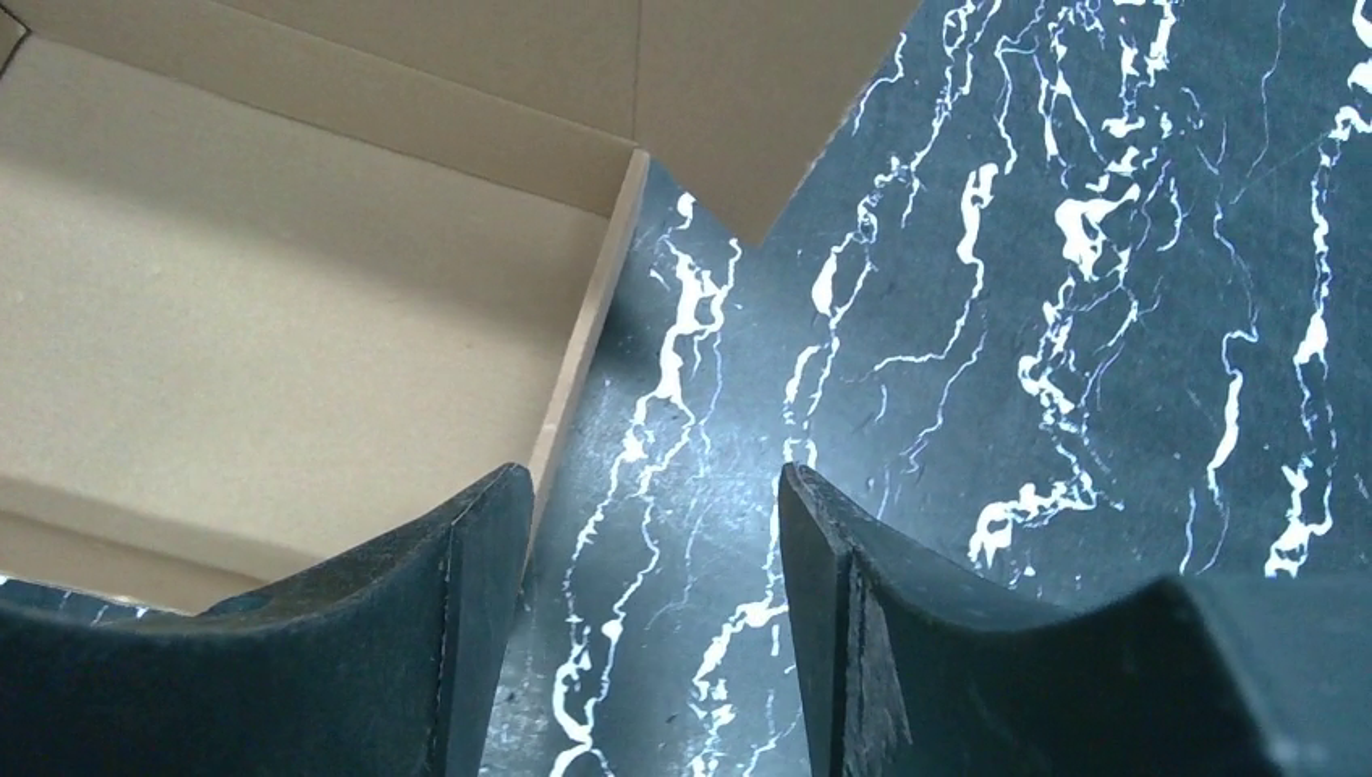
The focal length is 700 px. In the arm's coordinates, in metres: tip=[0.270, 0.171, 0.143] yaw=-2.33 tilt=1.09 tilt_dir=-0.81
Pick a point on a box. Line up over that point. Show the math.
Box: at (321, 182)
Going straight down, the gripper lands at: (630, 511)
Offset right in the image ≈ -0.127 m
Offset up in the image ≈ 0.132 m
Image right, in the arm's axes = (cos(yaw), sin(yaw)) = (cos(-2.33), sin(-2.33)) = (-0.688, -0.725)
Image up, in the arm's axes = (-sin(yaw), cos(yaw)) = (0.725, -0.688)
Move = offset right × image right + offset up × image up = -0.127 × (-0.688, -0.725) + 0.132 × (0.725, -0.688) = (0.183, 0.001) m
Target = tip + move = (0.270, 0.171) + (0.183, 0.001) = (0.453, 0.172) m
Length of the move = √(0.183² + 0.001²) = 0.183 m
Lined up before the move (within 0.02 m)? 0.183 ≥ 0.02, so no
